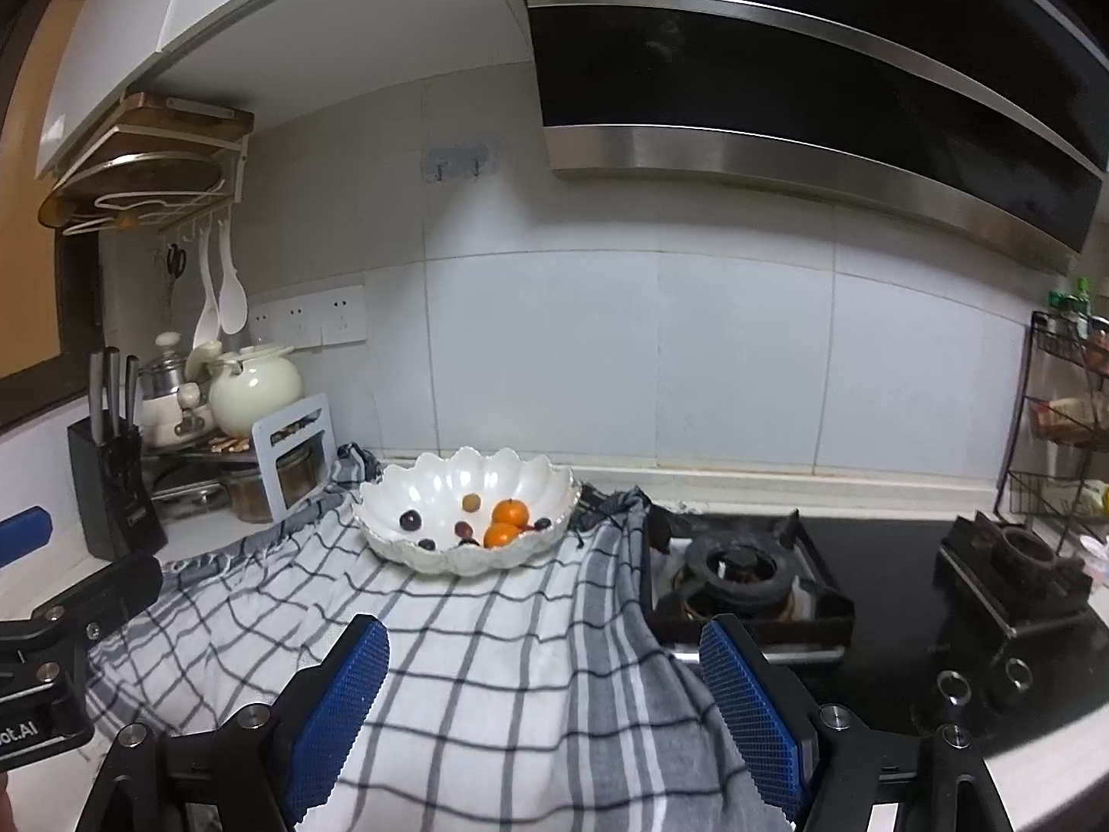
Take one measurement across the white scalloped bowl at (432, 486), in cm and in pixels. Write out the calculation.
Real size ≈ 27.3 cm
Edges: (354, 509), (571, 514)
Size in the image = sqrt((571 - 354)^2 + (514 - 509)^2) = 217 px
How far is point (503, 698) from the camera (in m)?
0.363
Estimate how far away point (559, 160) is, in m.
0.460
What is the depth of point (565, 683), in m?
0.378
